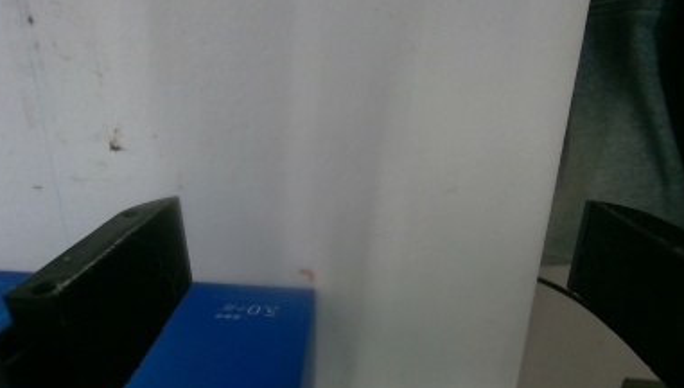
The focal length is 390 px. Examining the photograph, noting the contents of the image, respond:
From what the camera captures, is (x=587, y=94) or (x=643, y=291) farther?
(x=587, y=94)

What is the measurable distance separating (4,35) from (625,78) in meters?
0.419

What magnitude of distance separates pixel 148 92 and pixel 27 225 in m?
0.118

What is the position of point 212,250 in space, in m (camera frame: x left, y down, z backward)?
(0.080, 0.035, -0.240)

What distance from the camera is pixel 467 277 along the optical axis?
243mm

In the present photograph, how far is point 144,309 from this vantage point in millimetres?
76

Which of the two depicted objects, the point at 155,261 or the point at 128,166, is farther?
the point at 128,166

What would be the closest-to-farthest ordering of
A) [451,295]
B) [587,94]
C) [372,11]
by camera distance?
1. [372,11]
2. [451,295]
3. [587,94]

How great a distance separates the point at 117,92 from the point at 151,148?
3.5 cm

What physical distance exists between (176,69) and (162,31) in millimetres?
20

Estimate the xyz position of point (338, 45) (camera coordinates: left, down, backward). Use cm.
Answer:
(0.2, -7.9, -20.7)

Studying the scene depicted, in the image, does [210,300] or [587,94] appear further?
[587,94]

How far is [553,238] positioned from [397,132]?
0.675 ft

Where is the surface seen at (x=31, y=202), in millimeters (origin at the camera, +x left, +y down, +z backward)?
(190, 5, -233)

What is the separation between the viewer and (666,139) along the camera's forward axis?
0.981ft

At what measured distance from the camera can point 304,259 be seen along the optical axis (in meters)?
0.241

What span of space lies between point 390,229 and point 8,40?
0.236m

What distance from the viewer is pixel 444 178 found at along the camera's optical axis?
0.226 metres

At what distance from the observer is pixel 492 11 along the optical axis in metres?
0.201

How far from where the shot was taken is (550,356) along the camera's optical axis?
37.22 inches

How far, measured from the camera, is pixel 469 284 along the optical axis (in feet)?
0.803

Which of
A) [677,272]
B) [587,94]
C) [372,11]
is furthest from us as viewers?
[587,94]

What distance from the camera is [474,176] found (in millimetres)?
226
